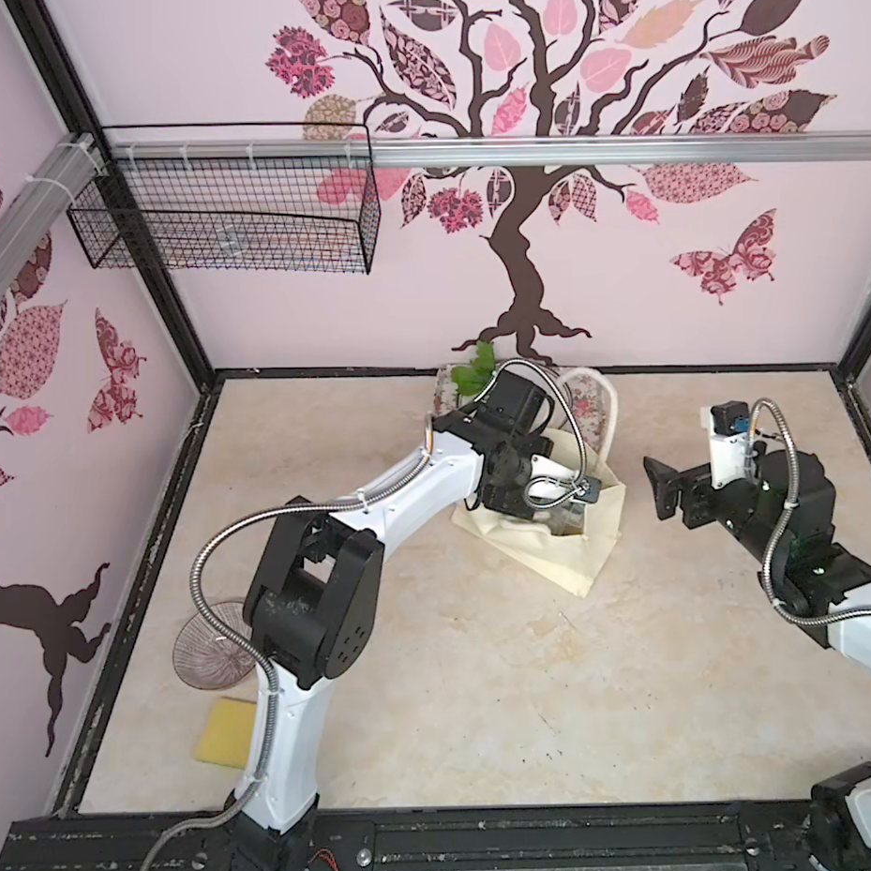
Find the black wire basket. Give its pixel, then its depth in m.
(262, 197), 1.084 m
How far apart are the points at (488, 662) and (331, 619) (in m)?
0.415
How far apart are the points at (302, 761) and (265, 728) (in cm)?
5.8
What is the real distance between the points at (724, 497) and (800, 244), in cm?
59.5
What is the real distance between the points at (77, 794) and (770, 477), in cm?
86.3
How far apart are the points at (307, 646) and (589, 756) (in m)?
0.445
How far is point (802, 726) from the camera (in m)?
0.839
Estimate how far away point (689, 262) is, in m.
1.131
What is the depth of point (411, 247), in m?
1.105
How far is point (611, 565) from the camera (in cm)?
98.4
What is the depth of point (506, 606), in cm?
94.8
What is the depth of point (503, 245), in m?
1.096
